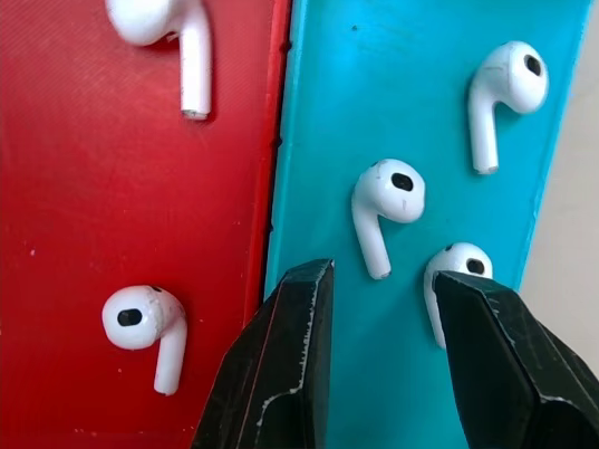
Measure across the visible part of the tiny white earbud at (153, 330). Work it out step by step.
Real size ≈ 2.3 cm
Endpoints: (117, 291), (182, 362)
Apparent size = √((182 − 117)² + (362 − 291)²) = 96 px
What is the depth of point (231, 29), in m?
0.099
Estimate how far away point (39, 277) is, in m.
0.102
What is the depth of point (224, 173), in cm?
10.4
